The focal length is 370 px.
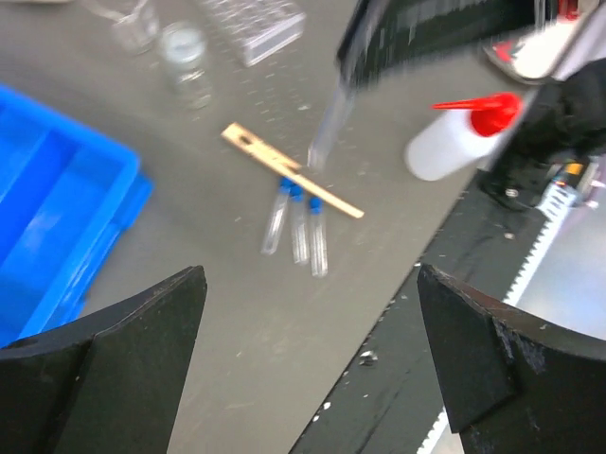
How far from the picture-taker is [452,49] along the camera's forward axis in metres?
0.159

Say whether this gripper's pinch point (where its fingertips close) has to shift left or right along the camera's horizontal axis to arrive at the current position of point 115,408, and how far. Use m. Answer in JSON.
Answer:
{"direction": "left", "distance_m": 0.045}

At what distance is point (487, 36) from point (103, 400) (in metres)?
0.182

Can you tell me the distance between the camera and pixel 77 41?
40.1cm

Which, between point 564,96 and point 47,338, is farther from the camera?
point 564,96

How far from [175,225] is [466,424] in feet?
1.142

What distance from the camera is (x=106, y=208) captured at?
0.996 feet

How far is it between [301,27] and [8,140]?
344 millimetres

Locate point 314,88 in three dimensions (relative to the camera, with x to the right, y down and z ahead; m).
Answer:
(0.008, -0.167, 0.443)

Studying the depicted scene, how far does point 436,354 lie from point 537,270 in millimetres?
410

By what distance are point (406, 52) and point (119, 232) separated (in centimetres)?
32.4

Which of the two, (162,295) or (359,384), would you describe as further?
(359,384)

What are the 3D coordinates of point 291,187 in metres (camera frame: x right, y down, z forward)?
(-0.019, -0.044, 0.412)

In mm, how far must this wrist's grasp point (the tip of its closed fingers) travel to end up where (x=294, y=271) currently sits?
260

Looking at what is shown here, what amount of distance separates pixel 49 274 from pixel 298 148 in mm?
288

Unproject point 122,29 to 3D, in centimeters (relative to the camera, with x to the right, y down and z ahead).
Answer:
(-20.8, -22.2, 41.0)

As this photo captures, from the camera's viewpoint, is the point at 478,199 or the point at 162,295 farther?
the point at 478,199

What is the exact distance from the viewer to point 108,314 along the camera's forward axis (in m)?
0.094

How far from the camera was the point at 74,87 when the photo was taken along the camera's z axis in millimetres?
394

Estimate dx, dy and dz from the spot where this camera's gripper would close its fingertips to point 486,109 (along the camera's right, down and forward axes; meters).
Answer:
(0.152, -0.121, 0.166)

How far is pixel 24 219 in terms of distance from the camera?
0.351 metres

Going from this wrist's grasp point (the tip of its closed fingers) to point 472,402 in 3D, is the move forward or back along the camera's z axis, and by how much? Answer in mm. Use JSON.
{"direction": "back", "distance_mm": 51}

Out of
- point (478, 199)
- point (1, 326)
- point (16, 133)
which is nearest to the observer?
point (1, 326)

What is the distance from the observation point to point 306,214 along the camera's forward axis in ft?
1.367

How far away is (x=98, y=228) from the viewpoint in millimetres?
301

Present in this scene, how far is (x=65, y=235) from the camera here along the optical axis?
0.367 meters

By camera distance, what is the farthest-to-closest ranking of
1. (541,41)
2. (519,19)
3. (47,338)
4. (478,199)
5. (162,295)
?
(541,41)
(478,199)
(519,19)
(162,295)
(47,338)
